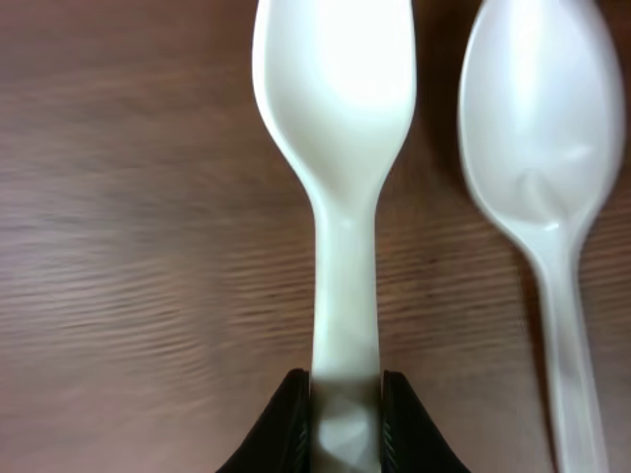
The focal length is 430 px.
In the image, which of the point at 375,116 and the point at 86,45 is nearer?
the point at 375,116

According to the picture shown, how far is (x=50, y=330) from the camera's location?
12.0 centimetres

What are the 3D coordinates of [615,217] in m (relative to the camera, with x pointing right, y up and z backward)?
(0.080, 0.005, -0.107)

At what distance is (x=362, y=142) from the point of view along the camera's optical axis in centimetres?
8.8

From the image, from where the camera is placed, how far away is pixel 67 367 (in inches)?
4.74

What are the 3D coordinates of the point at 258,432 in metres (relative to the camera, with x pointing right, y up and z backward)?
(-0.009, -0.030, -0.066)

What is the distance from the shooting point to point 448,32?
0.11 m

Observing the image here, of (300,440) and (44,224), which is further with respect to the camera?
(44,224)

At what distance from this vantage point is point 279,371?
117 mm

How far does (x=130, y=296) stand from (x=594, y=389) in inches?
5.06

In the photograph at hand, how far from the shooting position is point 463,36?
10.7cm

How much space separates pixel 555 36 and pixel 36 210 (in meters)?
0.14

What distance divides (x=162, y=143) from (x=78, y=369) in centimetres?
6.6

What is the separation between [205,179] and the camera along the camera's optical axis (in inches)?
4.50

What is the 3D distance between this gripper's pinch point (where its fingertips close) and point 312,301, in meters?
0.03

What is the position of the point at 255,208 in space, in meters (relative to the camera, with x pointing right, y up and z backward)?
(-0.015, 0.007, -0.114)

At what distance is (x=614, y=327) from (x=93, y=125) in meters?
0.15

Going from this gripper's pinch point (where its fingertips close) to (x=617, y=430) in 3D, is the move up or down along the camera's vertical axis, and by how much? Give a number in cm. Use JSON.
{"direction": "down", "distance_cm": 1.9}

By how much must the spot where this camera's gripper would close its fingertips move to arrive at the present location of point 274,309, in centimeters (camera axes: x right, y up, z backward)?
(-1.7, 1.5, -2.1)

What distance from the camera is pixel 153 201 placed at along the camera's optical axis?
116 mm

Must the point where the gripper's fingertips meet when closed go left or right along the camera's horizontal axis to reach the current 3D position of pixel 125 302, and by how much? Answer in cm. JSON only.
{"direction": "left", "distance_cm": 5.7}

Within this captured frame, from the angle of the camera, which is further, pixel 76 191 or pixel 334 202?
pixel 76 191

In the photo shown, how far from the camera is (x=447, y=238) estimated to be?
111 millimetres

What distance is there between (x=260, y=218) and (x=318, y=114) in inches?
1.43

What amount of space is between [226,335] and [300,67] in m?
0.07
